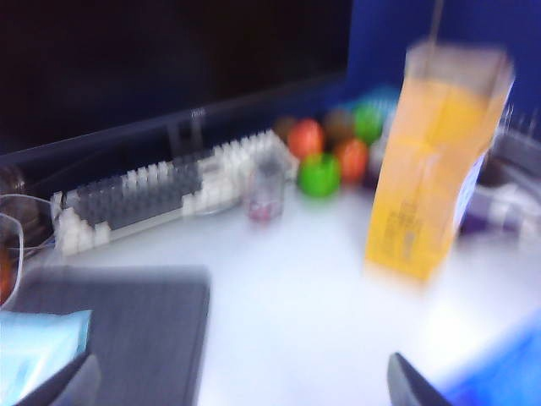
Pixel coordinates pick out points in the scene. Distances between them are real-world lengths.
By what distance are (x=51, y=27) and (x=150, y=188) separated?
29.2 centimetres

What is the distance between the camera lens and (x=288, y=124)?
79.9 cm

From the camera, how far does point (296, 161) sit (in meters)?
0.751

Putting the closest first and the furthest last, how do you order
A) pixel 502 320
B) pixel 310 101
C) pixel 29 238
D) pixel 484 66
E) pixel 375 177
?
pixel 484 66
pixel 502 320
pixel 29 238
pixel 375 177
pixel 310 101

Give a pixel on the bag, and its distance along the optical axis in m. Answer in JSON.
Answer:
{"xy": [431, 187], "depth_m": 0.470}

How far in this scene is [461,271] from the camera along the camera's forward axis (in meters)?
0.576

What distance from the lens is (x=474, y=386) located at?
44.2 centimetres

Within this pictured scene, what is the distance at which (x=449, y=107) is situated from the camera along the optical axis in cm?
40.9

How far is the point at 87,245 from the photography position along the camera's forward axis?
612 mm

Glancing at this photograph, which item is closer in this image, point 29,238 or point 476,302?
point 476,302

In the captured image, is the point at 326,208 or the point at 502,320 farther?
the point at 326,208

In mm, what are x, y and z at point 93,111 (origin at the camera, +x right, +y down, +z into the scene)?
(-260, -131, 544)

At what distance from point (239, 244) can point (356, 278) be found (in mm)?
196

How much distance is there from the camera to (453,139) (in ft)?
1.391

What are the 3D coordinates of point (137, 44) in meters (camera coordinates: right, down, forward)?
(-0.191, -0.218, 0.526)

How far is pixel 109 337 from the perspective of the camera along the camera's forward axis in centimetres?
47.6

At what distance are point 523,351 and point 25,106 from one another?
70.0cm

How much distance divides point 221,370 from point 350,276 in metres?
0.228
